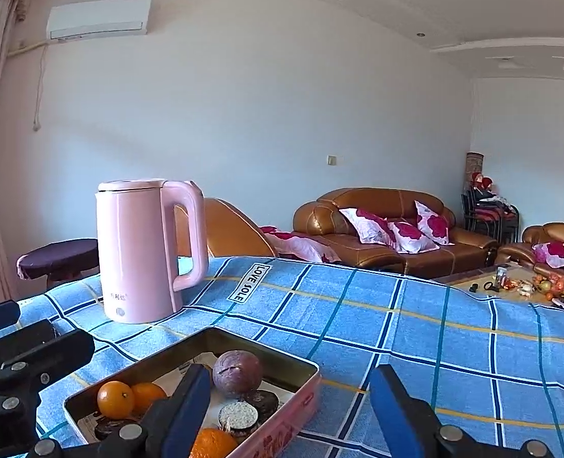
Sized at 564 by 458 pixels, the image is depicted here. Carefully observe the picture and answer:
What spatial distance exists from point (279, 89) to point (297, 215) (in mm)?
1133

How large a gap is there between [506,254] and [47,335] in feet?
11.607

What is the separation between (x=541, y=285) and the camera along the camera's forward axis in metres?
1.374

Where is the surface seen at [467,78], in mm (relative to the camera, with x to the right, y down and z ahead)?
(2720, -2432, 3770)

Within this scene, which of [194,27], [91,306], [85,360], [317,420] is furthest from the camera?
[194,27]

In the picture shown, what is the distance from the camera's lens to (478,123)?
3.802 metres

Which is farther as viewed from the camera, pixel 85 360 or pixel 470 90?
pixel 470 90

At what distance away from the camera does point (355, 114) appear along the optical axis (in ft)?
9.683

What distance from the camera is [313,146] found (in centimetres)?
278.7

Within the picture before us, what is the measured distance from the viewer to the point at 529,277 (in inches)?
64.15

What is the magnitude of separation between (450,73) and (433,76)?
46.7cm

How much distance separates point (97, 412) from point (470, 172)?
15.445ft

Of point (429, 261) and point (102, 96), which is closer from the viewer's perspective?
point (102, 96)

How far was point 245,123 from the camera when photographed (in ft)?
8.093

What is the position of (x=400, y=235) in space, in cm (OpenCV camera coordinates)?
(96.9, 2.9, 245.8)

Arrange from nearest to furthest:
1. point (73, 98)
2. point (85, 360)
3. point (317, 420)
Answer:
point (85, 360) < point (317, 420) < point (73, 98)

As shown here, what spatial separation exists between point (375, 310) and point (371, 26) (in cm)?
356.7

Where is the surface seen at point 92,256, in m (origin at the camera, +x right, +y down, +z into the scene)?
(-1.109, 0.114, 1.603)

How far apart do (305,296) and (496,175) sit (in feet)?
14.367

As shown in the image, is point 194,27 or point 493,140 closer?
point 194,27

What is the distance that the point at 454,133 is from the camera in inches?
146.87

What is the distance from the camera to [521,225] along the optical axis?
325.8cm

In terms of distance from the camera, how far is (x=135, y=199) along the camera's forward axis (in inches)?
16.30
